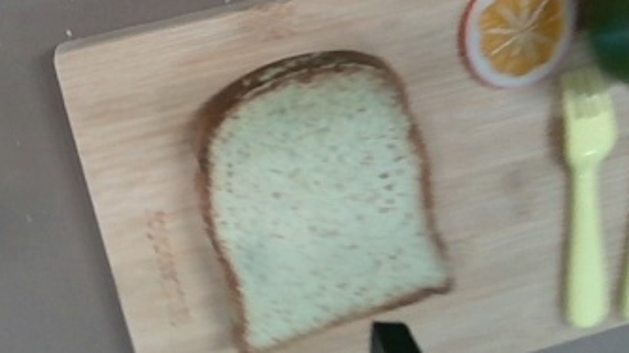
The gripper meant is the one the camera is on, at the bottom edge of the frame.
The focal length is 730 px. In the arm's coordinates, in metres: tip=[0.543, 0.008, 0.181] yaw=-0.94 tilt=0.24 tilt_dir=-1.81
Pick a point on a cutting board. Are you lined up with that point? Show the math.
Cutting board: at (135, 85)
Going straight down, the gripper lands at: (123, 96)
Gap right in the image ≈ 0.005 m
Gap up in the image ≈ 0.005 m
Image right, in the arm's axes = (cos(yaw), sin(yaw)) = (cos(-0.94), sin(-0.94)) = (0.590, -0.808)
Image up, in the arm's axes = (-sin(yaw), cos(yaw)) = (0.808, 0.590)
Move = gap right * image right + gap up * image up = 0.005 * (0.590, -0.808) + 0.005 * (0.808, 0.590) = (0.007, -0.001) m
Target = tip + move = (0.543, 0.008) + (0.007, -0.001) = (0.550, 0.007) m
Distance to move = sqrt(0.007^2 + (-0.001)^2) = 0.007 m
Lined up (within 0.02 m)? 0.007 < 0.02, so yes
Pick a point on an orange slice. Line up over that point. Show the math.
Orange slice: at (520, 19)
Going straight down, the gripper lands at: (123, 96)
Gap right in the image ≈ 0.186 m
Gap up in the image ≈ 0.028 m
Image right, in the arm's axes = (cos(yaw), sin(yaw)) = (cos(-0.94), sin(-0.94)) = (0.590, -0.808)
Image up, in the arm's axes = (-sin(yaw), cos(yaw)) = (0.808, 0.590)
Move = gap right * image right + gap up * image up = 0.186 * (0.590, -0.808) + 0.028 * (0.808, 0.590) = (0.132, -0.134) m
Target = tip + move = (0.543, 0.008) + (0.132, -0.134) = (0.675, -0.126) m
Distance to move = sqrt(0.132^2 + (-0.134)^2) = 0.188 m
Lined up before moving (within 0.02 m)? 0.188 >= 0.02, so no
